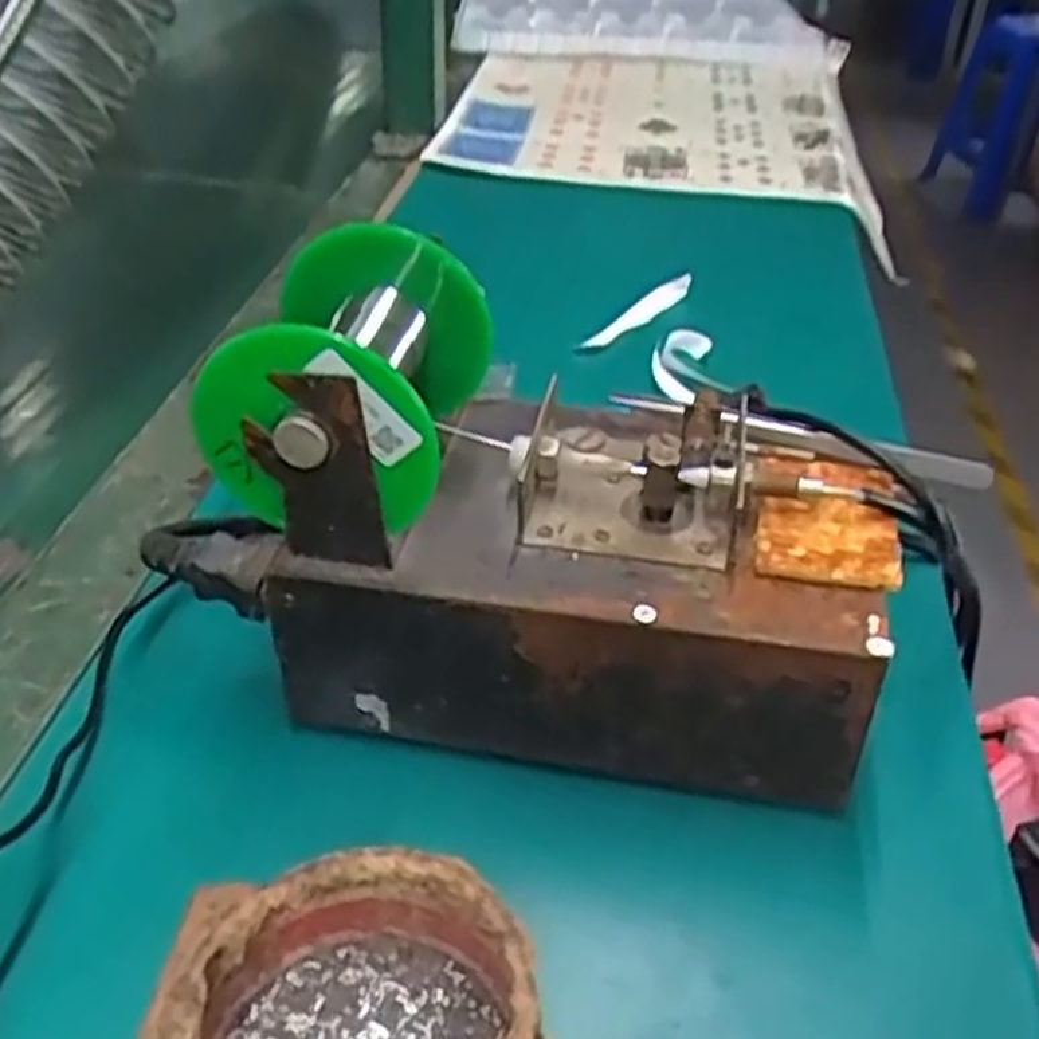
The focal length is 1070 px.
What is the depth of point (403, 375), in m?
0.286
